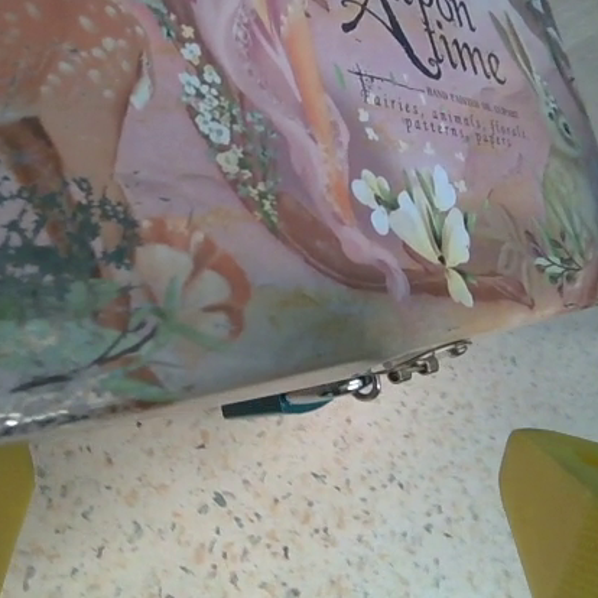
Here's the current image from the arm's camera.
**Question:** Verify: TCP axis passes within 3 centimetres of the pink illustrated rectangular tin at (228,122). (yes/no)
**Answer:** no

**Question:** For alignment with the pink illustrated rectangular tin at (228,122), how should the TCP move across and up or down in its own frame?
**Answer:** left: 0.6 centimetres, up: 5.1 centimetres

